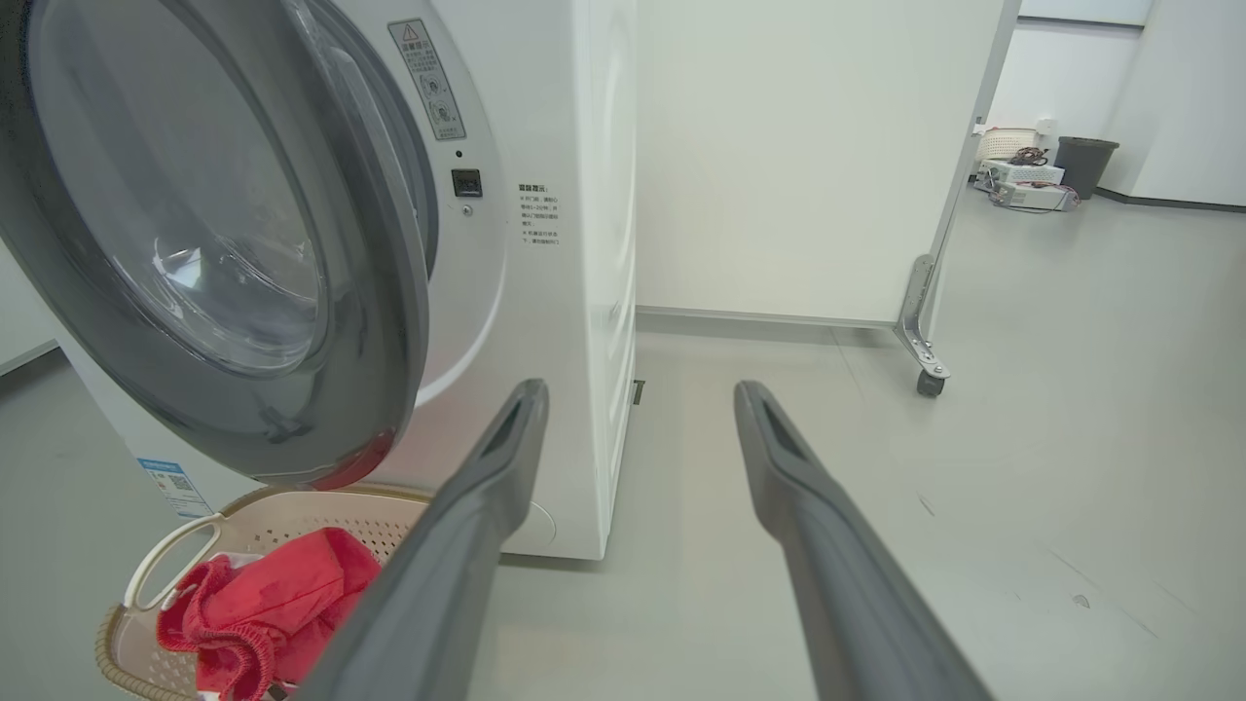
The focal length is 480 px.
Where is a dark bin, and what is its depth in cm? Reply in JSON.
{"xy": [1085, 157], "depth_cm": 211.1}
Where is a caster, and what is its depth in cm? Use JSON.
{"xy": [931, 386], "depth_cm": 84.0}
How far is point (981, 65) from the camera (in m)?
0.696
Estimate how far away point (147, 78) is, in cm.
34.6
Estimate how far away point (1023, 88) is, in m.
2.288
